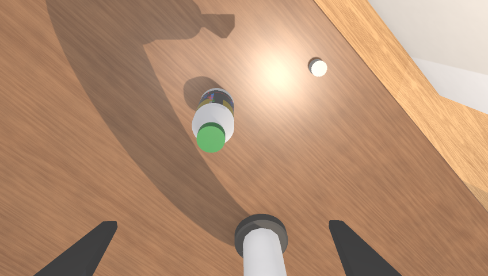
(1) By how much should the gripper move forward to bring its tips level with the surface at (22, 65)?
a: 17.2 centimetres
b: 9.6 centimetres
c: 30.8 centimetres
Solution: c
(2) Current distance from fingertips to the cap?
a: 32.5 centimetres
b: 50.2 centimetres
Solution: a
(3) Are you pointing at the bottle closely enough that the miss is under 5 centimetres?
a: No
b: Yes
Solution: b
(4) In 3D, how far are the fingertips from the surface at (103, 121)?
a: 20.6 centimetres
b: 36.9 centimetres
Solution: b
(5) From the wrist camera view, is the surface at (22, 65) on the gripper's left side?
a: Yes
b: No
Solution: a
